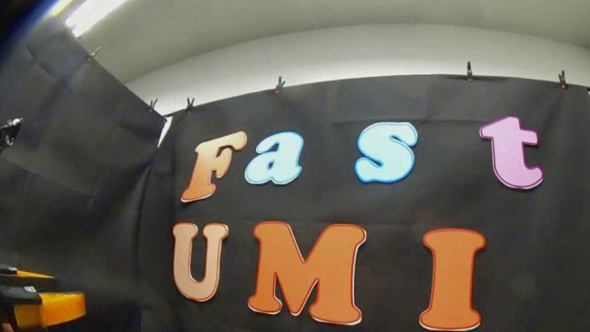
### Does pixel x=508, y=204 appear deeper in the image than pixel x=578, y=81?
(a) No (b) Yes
a

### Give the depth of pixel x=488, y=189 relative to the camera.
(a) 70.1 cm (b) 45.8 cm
a

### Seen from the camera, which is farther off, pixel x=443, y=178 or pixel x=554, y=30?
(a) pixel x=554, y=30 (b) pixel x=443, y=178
a

